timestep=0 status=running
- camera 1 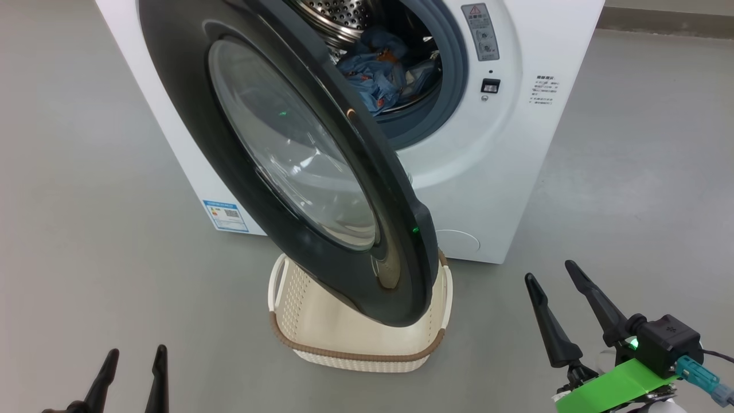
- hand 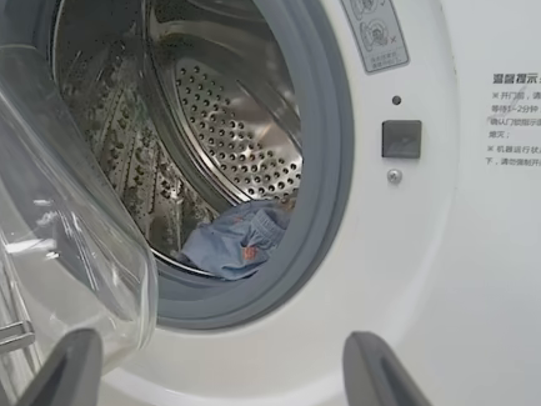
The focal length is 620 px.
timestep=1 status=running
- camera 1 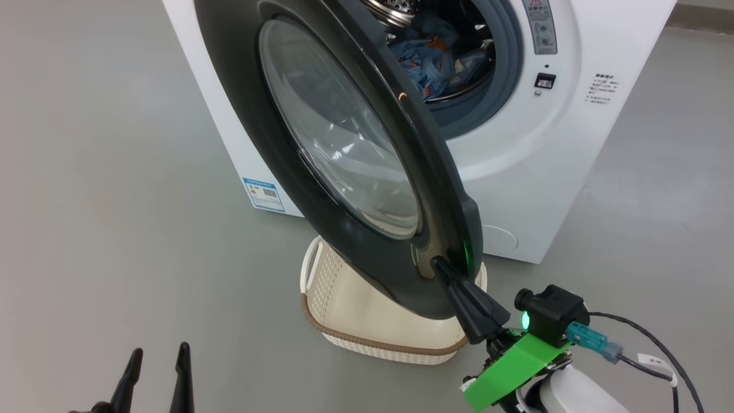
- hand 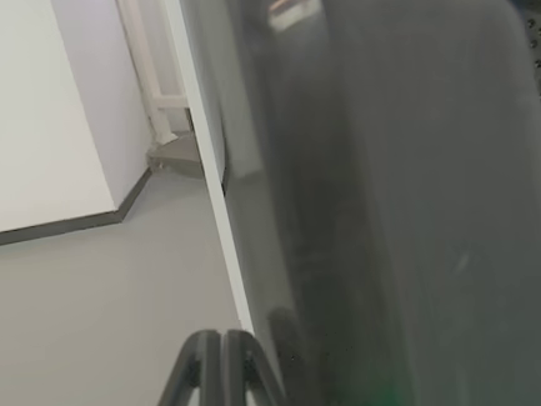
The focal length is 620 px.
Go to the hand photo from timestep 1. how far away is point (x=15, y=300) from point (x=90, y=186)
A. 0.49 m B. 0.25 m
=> A
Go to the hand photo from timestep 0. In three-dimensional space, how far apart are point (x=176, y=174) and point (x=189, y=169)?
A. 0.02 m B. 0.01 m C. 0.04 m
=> A
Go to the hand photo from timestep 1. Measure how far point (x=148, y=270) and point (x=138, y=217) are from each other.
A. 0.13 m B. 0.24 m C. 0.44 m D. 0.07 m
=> C
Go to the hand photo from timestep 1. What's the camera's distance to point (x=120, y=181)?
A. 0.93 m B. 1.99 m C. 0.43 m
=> B
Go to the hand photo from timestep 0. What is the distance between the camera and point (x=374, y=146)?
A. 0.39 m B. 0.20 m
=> A
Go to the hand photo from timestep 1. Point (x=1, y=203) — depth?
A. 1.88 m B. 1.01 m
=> A
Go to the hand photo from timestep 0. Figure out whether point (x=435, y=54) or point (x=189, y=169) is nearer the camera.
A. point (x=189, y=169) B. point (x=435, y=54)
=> B
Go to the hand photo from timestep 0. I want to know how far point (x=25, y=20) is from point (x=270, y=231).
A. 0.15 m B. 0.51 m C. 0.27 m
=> C
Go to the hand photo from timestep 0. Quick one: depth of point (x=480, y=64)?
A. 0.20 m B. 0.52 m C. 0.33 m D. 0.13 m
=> C
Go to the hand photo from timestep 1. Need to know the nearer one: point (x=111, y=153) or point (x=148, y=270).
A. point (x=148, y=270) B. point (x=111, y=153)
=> A
